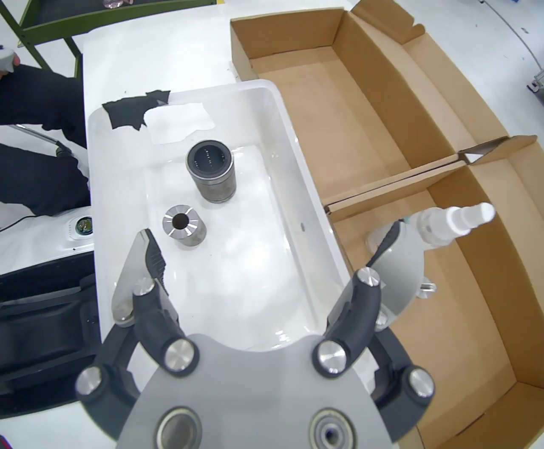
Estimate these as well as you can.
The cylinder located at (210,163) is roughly 1.8 inches across.
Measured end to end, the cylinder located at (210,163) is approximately 3.0 inches.
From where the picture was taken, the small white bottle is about 6.7 inches away.
